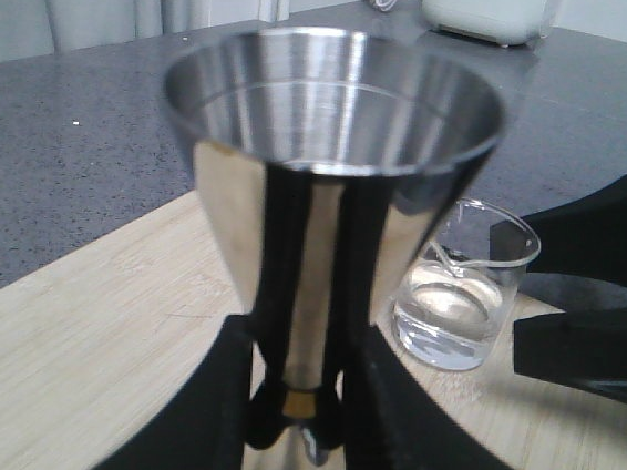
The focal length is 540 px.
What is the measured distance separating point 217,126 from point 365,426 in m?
0.06

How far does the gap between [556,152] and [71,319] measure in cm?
46.2

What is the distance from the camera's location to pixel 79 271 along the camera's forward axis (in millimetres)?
259

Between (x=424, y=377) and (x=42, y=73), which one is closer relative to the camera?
(x=424, y=377)

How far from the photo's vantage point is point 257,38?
0.327ft

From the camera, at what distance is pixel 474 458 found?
0.223ft

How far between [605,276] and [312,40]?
218mm

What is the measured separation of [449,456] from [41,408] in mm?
173

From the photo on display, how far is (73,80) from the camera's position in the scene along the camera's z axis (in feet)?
1.69

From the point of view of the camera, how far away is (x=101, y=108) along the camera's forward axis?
0.47 meters

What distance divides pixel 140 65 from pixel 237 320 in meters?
0.54

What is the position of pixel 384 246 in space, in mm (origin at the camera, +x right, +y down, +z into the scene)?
(9, 2, 73)

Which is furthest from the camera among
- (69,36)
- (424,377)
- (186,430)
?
(69,36)

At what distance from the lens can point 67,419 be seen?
0.643 ft

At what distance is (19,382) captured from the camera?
0.20 m

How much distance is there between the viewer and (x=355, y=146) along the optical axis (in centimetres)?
11.3

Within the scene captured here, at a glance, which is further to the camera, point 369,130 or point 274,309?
point 369,130

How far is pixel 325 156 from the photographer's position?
11.5 cm

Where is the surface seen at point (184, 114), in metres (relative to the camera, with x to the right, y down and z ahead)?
(-0.022, -0.020, 0.091)

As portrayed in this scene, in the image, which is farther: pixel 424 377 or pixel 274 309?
pixel 424 377

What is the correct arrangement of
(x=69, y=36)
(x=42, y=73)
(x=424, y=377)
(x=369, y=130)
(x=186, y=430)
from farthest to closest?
(x=69, y=36) > (x=42, y=73) > (x=424, y=377) > (x=369, y=130) > (x=186, y=430)

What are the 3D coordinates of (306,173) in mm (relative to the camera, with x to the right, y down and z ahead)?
(-1, -7, 61)

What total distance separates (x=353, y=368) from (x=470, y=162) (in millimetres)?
41
